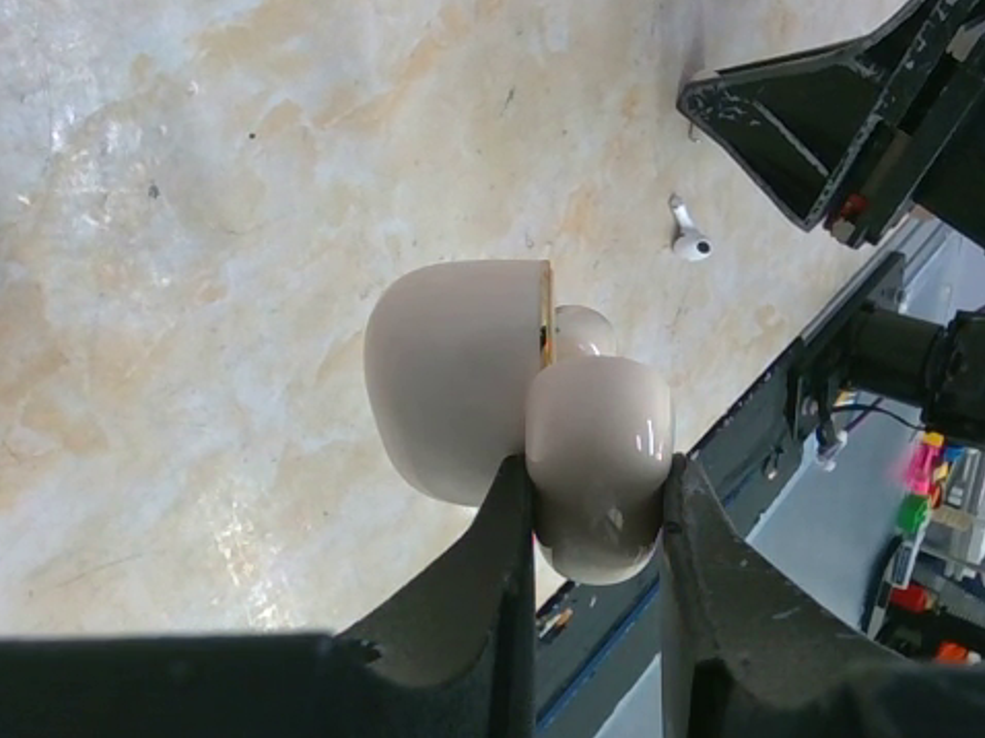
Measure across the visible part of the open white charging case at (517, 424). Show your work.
True span ≈ 4.1 cm
Endpoints: (445, 499), (612, 329)
Span in pixels = √((612 − 445)² + (499 − 329)²) = 238 px
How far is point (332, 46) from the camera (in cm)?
22.5
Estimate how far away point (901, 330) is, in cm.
63.3
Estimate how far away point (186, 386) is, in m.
0.219
